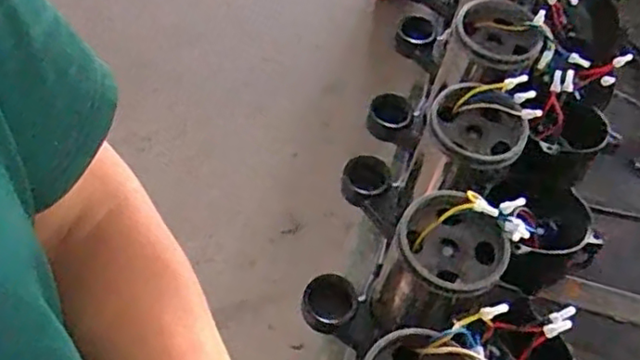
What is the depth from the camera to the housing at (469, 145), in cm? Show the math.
Edges: (471, 82), (471, 188)
Actual size parallel to the image plane ≈ 10.0 cm
Size in the image = 188 - 82 = 106 px
Focal length ≈ 620 px
Distance from the camera = focal length * actual size / size in the image = 620 * 10.0 / 106 = 58.5 cm
